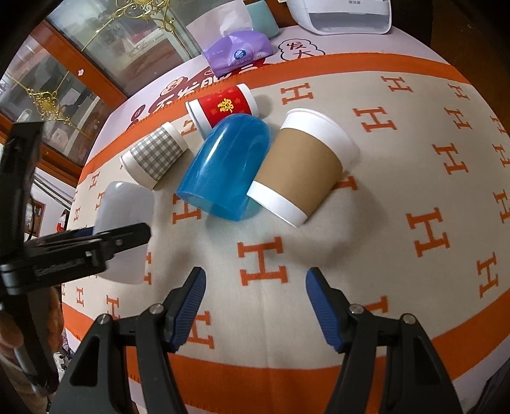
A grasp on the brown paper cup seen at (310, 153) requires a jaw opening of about 59 millimeters.
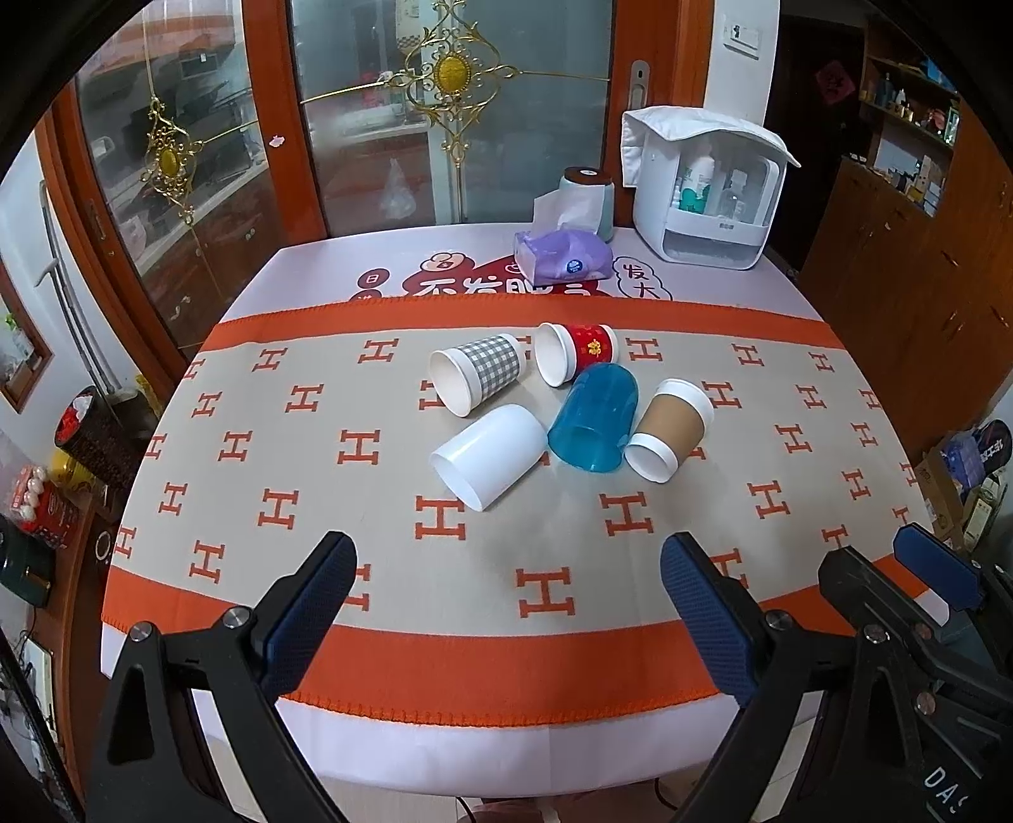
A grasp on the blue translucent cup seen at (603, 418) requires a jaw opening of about 67 millimeters.
